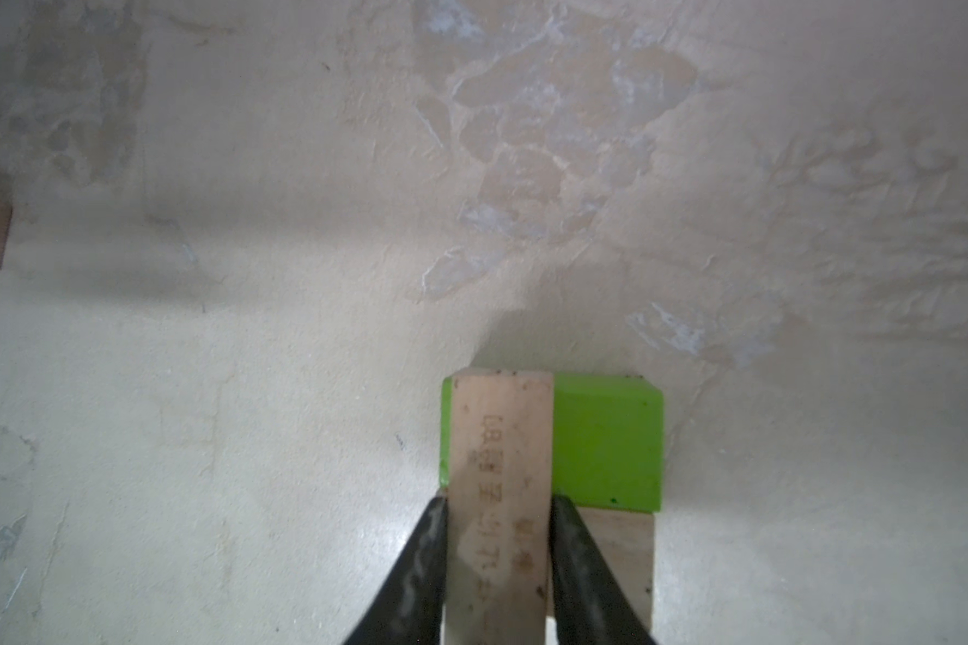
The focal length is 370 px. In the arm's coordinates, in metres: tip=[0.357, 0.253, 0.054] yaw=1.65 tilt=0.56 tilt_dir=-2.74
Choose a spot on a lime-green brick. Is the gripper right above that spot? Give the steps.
Lime-green brick: pixel (607, 455)
Going straight down, the gripper lands at: (497, 523)
Offset right in the image ~ 0.028 m
Offset up in the image ~ 0.016 m
Image right, in the arm's axes = (cos(yaw), sin(yaw)) = (cos(1.65), sin(1.65)) = (-0.079, 0.997)
Image up, in the arm's axes = (-sin(yaw), cos(yaw)) = (-0.997, -0.079)
Move = offset right * image right + offset up * image up = 0.028 * (-0.079, 0.997) + 0.016 * (-0.997, -0.079) = (-0.018, 0.027) m
New position = tip + move = (0.357, 0.253) + (-0.018, 0.027) = (0.339, 0.280) m
Distance to move = sqrt((-0.018)**2 + 0.027**2) = 0.032 m
Lined up (within 0.02 m)? 0.032 >= 0.02, so no
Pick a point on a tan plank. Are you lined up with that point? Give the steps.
Tan plank: pixel (501, 415)
Going straight down, the gripper lands at: (497, 523)
Offset right in the image ~ 0.003 m
Offset up in the image ~ 0.028 m
Image right, in the arm's axes = (cos(yaw), sin(yaw)) = (cos(1.65), sin(1.65)) = (-0.079, 0.997)
Image up, in the arm's axes = (-sin(yaw), cos(yaw)) = (-0.997, -0.079)
Move = offset right * image right + offset up * image up = 0.003 * (-0.079, 0.997) + 0.028 * (-0.997, -0.079) = (-0.028, 0.001) m
New position = tip + move = (0.357, 0.253) + (-0.028, 0.001) = (0.329, 0.254) m
Distance to move = sqrt((-0.028)**2 + 0.001**2) = 0.028 m
Lined up (within 0.02 m)? 0.028 >= 0.02, so no
